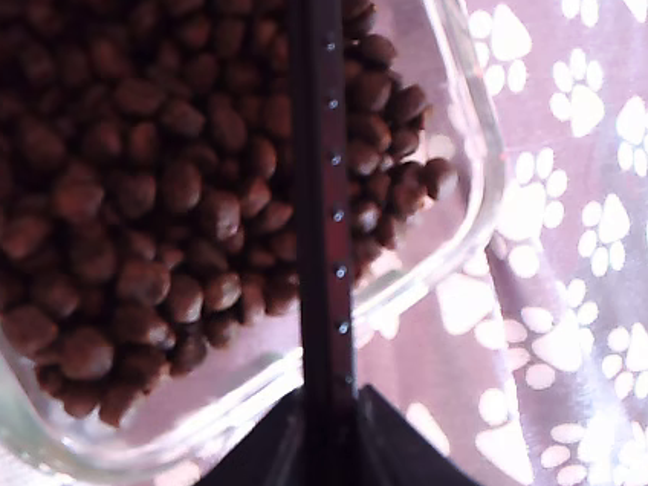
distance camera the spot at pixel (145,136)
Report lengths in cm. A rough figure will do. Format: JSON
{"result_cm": 13}
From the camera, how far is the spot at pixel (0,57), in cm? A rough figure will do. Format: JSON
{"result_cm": 13}
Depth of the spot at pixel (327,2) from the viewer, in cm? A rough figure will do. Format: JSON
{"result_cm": 13}
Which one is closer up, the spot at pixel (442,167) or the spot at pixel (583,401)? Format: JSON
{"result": "spot at pixel (442,167)"}
